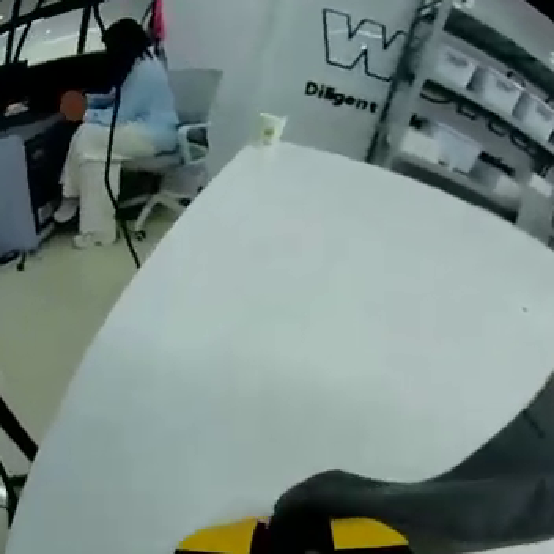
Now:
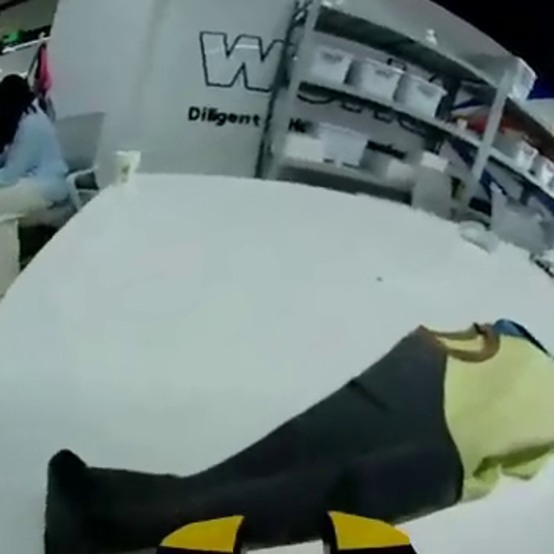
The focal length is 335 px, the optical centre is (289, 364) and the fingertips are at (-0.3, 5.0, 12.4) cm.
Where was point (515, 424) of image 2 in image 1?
out of view
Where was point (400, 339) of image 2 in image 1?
[548, 376]
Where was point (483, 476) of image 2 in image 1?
out of view
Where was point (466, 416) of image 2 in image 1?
out of view
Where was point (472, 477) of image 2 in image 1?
out of view
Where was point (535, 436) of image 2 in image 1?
out of view
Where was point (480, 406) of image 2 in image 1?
out of view
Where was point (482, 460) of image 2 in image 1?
out of view
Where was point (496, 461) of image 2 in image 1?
out of view
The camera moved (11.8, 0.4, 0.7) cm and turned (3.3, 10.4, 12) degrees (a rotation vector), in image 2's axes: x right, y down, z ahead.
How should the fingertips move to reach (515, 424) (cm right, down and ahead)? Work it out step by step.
Match in image 1: out of view, so can't triangulate
Depth ≈ 25.1 cm
Right of the camera ≈ 20.6 cm
Down from the camera ≈ 5.5 cm
From the fingertips = (right, down, depth) - fingertips = (20.6, 5.5, 25.1) - (-0.3, 5.0, 12.4) = (20.9, 0.5, 12.7) cm
Between the fingers? no
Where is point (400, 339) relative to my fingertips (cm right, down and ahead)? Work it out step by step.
Match in image 1: (548, 376)
Lens distortion: too large to triangulate
Depth ≈ 34.4 cm
Right of the camera ≈ 11.9 cm
Down from the camera ≈ -2.7 cm
From the fingertips = (right, down, depth) - fingertips = (11.9, -2.7, 34.4) - (-0.3, 5.0, 12.4) = (12.2, -7.7, 22.0) cm
Between the fingers? no
